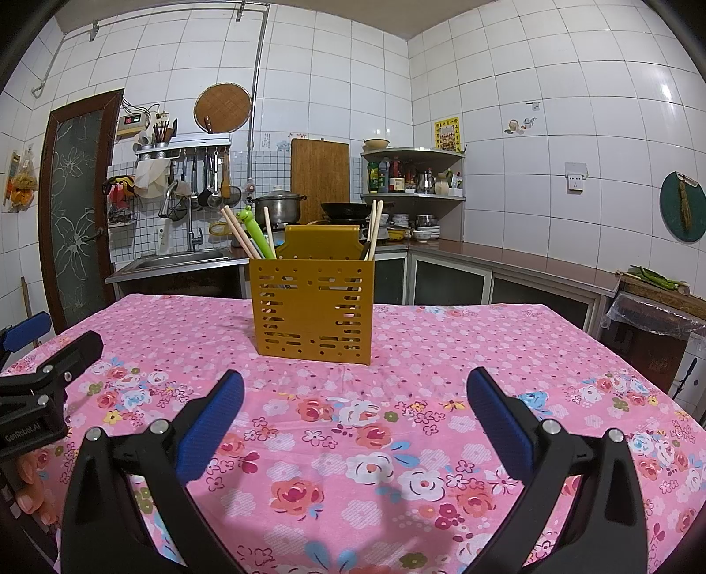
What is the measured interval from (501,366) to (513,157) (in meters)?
1.602

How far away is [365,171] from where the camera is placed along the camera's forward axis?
189.7cm

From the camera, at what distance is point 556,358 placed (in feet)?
1.033

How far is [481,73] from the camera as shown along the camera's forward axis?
1.309m

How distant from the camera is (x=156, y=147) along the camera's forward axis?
1.075m

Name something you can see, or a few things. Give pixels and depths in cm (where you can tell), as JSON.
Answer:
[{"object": "dark door", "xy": [74, 212]}, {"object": "green frog-headed utensil", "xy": [253, 230], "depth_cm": 32.1}]

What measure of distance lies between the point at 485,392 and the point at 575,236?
159.2 cm

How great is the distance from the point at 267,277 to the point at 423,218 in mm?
1786

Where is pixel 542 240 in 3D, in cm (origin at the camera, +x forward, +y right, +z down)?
(130.0, 111.1, -29.0)

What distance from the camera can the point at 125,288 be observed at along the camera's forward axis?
33.93 inches

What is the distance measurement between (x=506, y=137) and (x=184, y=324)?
74.42 inches

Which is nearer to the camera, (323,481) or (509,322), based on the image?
(323,481)

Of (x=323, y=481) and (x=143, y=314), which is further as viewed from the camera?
(x=143, y=314)

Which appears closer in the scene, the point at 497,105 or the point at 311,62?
the point at 497,105

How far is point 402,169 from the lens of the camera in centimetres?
178.1

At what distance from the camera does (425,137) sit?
193.1 centimetres

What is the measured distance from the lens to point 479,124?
4.844ft

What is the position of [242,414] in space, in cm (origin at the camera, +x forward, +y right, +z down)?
(22.9, -10.8, 12.1)
